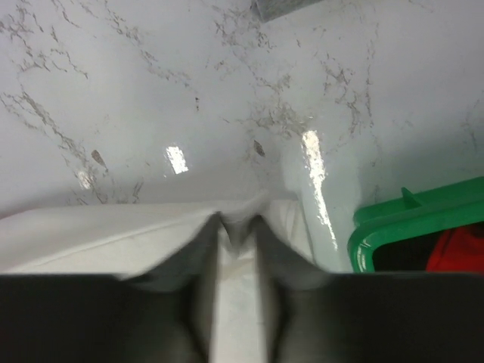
How far does the green crate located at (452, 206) sit from the gripper fingertips?
A: 19.4 cm
B: 11.5 cm
C: 54.5 cm
D: 32.5 cm
B: 11.5 cm
